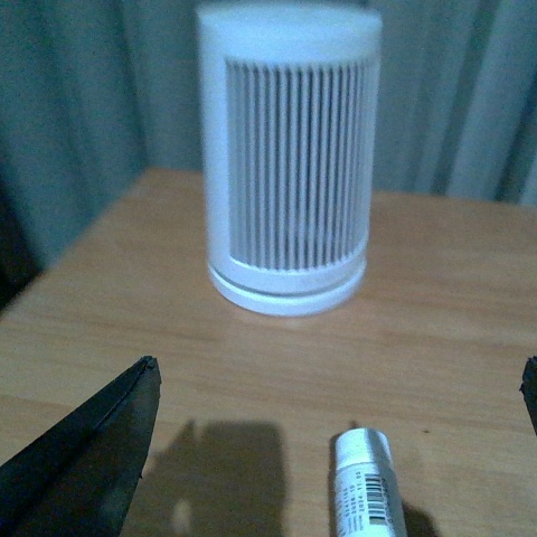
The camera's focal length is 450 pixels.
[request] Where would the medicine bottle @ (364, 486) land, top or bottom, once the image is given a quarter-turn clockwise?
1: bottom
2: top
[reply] 1: bottom
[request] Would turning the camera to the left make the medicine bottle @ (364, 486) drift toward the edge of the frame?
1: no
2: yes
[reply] 2: yes
